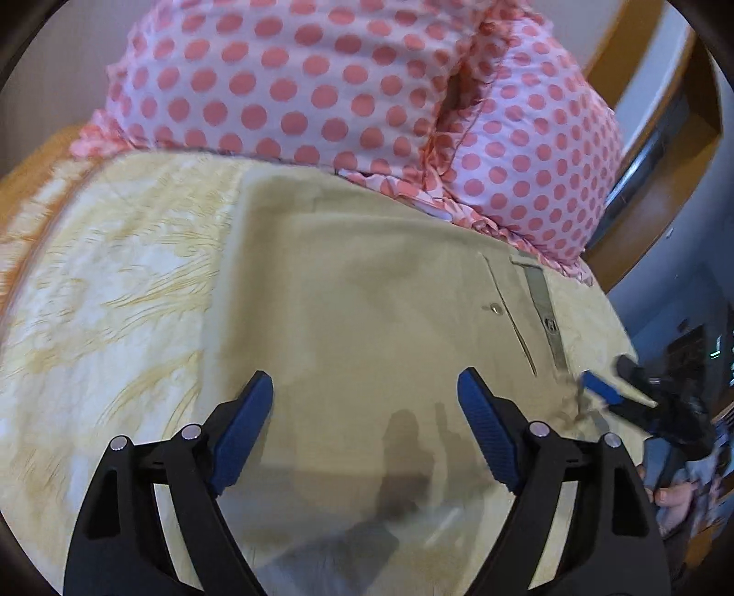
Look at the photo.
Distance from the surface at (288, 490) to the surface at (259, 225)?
Approx. 15.5 cm.
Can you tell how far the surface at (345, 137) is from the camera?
Approx. 27.6 cm.
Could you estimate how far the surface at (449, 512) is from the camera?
Approx. 12.6 cm.
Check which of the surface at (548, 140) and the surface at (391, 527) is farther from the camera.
The surface at (548, 140).
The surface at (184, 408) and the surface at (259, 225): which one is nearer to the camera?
The surface at (184, 408).
